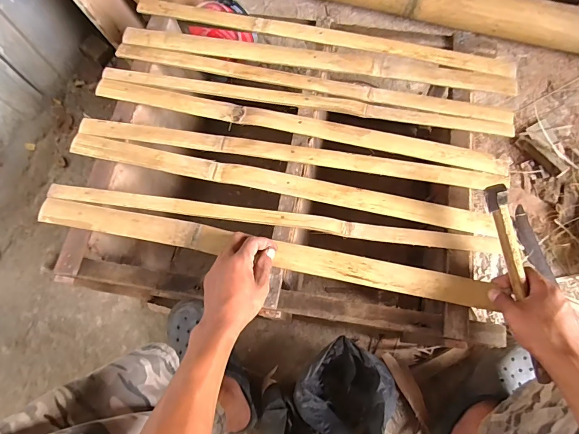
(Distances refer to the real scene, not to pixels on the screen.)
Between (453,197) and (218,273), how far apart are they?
1.188 ft

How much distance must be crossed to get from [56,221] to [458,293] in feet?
1.934

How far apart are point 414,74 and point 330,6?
0.537 metres

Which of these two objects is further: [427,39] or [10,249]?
[10,249]

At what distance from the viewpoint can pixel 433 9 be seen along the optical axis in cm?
87.4

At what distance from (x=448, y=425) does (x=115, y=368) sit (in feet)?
1.974

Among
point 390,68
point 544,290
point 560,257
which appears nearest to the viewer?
point 544,290

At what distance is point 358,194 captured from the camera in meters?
0.512

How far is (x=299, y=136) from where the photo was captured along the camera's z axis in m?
0.567

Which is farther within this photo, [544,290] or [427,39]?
[427,39]

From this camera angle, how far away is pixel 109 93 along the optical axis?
61.3cm

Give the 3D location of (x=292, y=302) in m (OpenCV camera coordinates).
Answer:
(0.005, 0.123, 0.482)

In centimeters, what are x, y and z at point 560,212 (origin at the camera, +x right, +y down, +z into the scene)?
(61.9, -1.1, 74.3)

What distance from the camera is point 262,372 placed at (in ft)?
2.263

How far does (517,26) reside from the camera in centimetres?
83.9

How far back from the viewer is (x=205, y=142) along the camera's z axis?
22.37 inches

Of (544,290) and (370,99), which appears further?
(370,99)

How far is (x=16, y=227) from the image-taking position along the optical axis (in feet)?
2.784

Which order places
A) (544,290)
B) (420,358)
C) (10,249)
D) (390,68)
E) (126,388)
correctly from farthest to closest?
(10,249) → (420,358) → (390,68) → (126,388) → (544,290)

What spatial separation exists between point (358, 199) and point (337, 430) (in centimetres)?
42.0

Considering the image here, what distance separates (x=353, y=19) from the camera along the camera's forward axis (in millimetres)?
978

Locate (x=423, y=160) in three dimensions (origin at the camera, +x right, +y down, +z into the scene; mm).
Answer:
(212, -87, 532)

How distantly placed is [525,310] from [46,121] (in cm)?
112.6
